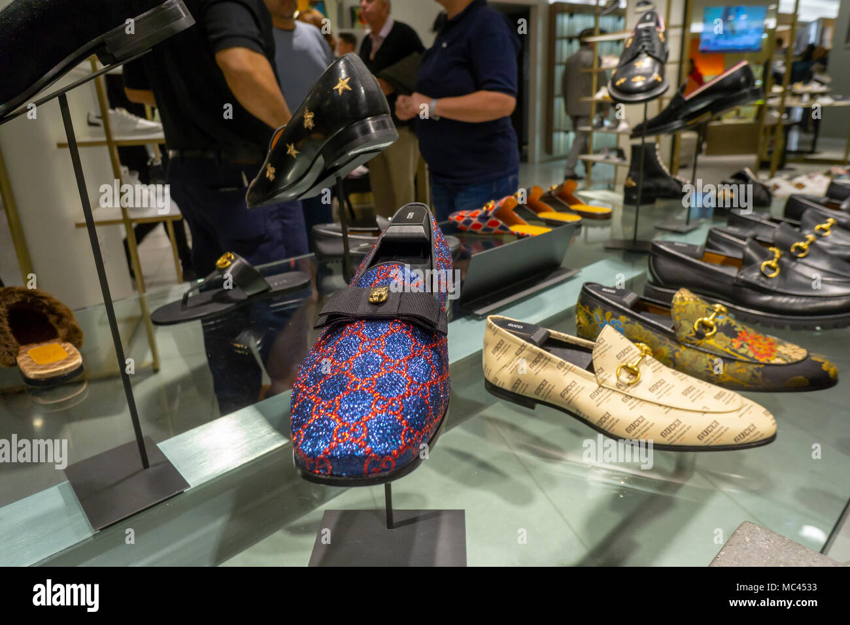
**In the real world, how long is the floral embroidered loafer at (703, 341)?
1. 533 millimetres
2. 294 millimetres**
2

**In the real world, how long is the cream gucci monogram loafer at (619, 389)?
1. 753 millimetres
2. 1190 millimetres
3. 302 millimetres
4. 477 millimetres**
3

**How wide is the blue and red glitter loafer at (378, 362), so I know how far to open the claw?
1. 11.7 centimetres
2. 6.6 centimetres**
1

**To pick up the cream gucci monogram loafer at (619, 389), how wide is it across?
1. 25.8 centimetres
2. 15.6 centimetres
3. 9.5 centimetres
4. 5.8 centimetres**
3

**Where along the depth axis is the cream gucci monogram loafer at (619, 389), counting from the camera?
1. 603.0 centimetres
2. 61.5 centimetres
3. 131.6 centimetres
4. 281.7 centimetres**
2

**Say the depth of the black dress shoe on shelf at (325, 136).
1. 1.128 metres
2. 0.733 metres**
2

